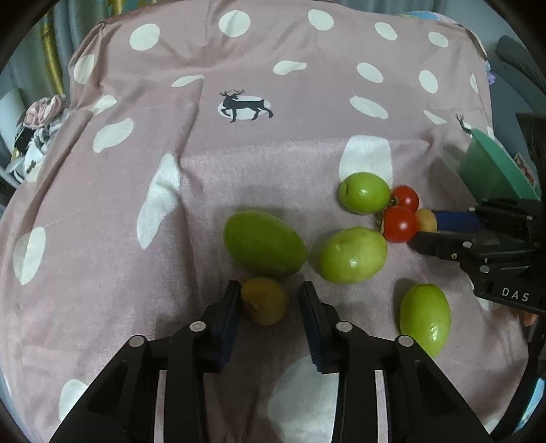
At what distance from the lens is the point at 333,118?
0.765 ft

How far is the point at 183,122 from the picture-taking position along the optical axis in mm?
195

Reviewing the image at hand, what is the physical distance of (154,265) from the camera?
0.332ft

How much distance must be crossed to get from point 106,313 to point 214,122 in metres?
0.215

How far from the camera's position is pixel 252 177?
0.151 metres

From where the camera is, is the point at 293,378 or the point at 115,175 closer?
the point at 293,378

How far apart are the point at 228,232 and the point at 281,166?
7.2cm

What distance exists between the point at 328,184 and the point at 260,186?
2.31 inches

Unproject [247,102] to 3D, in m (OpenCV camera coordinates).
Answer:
(-0.032, -0.175, 0.242)

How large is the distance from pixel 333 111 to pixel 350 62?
0.861ft

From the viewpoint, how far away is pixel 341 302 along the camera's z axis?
125mm

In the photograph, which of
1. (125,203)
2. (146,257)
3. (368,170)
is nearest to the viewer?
(146,257)

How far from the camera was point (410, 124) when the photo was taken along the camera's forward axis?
26.1 centimetres

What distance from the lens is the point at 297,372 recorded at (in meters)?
0.102

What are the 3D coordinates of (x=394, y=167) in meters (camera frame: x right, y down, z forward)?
(0.127, -0.067, 0.182)

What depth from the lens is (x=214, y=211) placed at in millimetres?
142

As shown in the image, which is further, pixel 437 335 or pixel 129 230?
pixel 129 230

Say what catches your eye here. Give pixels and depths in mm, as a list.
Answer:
- large green fruit [264,243]: 111 mm
- spotted bedspread [273,143]: 156 mm
- small yellow fruit [263,300]: 102 mm
